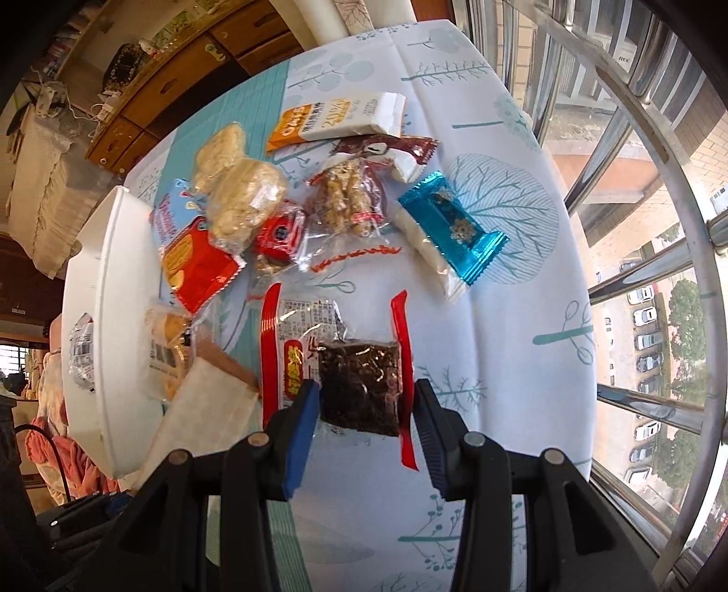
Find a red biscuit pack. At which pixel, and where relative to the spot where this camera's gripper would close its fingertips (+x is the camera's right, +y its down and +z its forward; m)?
(198, 269), offset (-0.126, -0.070, 0.050)

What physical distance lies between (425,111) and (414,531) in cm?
33.1

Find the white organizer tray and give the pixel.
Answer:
[98, 319]

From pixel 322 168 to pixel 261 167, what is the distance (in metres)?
0.057

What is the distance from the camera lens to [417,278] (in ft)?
0.577

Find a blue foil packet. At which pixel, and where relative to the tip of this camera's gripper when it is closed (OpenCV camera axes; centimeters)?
[455,228], offset (5.0, -8.4, 1.6)

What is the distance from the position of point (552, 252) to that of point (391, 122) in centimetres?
14.8

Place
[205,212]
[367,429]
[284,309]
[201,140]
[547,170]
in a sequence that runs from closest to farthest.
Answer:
[367,429] < [284,309] < [547,170] < [205,212] < [201,140]

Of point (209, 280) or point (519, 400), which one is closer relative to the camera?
point (519, 400)

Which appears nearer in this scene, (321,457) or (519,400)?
(519,400)

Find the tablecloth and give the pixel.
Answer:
[501,283]

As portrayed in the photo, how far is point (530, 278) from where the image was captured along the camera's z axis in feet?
0.503

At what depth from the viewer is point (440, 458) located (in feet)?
0.235

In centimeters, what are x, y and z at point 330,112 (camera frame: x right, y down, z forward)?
(-2.9, -16.8, 18.8)

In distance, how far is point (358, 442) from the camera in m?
0.175

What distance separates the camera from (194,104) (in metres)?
0.858

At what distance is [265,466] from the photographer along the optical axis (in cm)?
6.9

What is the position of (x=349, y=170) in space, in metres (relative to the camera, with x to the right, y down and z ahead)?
(-0.010, -0.093, 0.165)

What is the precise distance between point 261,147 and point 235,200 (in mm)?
121

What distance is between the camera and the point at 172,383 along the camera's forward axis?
19.1 cm

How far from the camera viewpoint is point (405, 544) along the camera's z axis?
155mm
